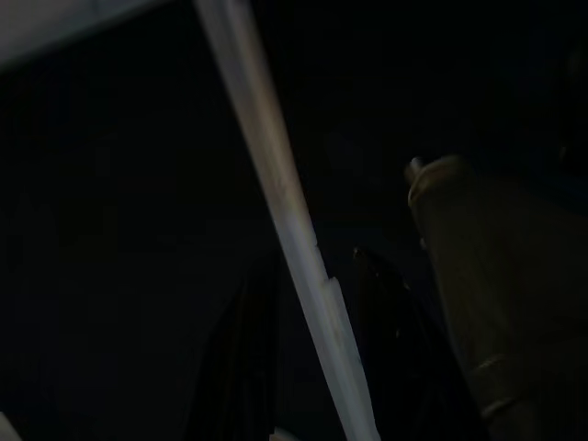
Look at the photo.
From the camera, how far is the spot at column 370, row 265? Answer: The depth is 9.5 centimetres.
